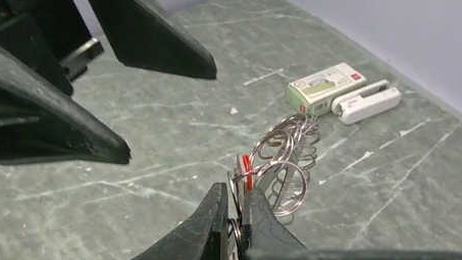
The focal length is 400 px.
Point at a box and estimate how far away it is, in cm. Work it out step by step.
Pixel: (311, 94)
Edges: (291, 104), (362, 76)
Span in the image = sqrt((362 - 291)^2 + (104 - 76)^2) = 76 px
True span ≈ 11.8 cm
Distance from the camera = focal length * true span / span in the image = 400 * 11.8 / 76 = 62.1 cm
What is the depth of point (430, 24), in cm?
60.8
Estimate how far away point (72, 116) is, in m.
0.159
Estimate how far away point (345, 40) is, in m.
0.745
